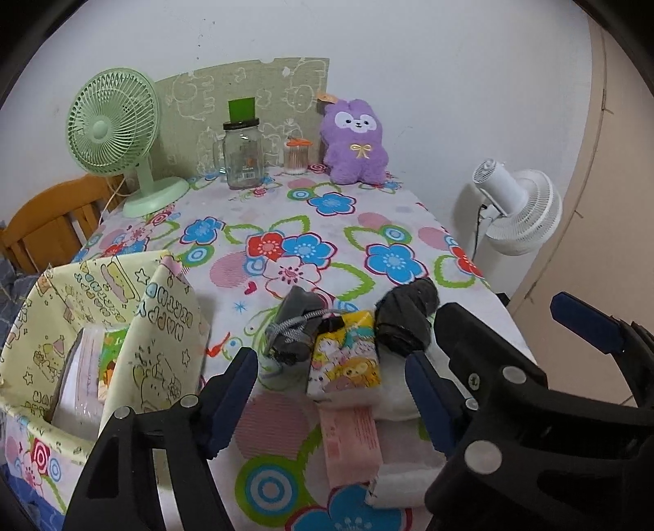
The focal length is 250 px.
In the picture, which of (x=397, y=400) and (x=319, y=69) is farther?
(x=319, y=69)

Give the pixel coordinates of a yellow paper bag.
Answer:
(98, 326)

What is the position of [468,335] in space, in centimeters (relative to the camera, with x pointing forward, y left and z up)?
(7.6, -4.8, -1.7)

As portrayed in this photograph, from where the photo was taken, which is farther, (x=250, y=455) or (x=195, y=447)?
(x=250, y=455)

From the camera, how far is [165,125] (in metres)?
0.421

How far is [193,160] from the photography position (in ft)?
1.667

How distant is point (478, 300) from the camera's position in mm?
266

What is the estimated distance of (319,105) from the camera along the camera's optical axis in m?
0.477

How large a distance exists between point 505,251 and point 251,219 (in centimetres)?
65.2

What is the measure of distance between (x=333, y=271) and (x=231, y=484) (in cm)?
23.7

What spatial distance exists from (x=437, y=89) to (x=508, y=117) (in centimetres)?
29.0

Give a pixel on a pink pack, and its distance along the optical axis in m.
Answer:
(352, 441), 0.151 m

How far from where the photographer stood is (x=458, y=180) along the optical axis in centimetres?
66.6

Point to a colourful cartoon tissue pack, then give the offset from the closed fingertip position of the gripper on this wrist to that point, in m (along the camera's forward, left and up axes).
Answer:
(346,359), offset (0.037, -0.012, -0.016)

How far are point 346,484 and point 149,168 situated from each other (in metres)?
0.620

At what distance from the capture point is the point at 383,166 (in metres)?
0.481

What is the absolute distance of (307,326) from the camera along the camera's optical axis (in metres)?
0.191

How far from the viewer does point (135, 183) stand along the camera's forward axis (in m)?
0.496

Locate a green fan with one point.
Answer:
(119, 139)

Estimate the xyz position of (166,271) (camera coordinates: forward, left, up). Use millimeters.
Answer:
(145, 110, 10)

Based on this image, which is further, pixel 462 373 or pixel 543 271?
pixel 543 271

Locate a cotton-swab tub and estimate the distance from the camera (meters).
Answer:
[296,157], 0.491 meters

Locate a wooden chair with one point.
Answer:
(49,224)
